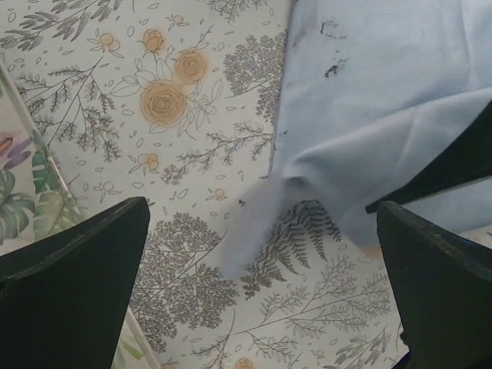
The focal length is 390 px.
Once the photo is flipped left to right, which side of the frame holds the floral tray near column 13, row 202, right or left?
Options: left | right
right
Moving sideways at a steady speed, the floral tray near column 13, row 202 would exit the picture quickest by heading which way, right or left?
Options: right | left
left
